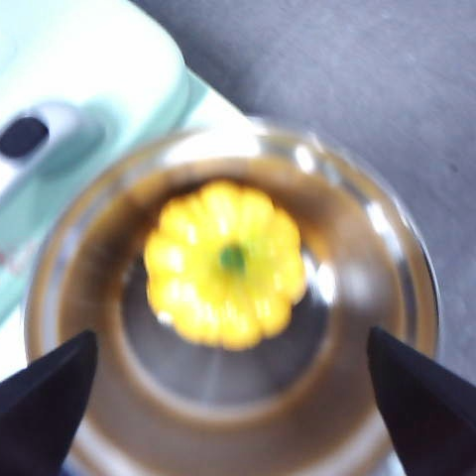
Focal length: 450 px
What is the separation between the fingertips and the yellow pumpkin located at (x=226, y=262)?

79 millimeters

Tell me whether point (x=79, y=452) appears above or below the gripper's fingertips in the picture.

below

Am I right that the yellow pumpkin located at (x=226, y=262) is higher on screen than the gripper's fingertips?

yes

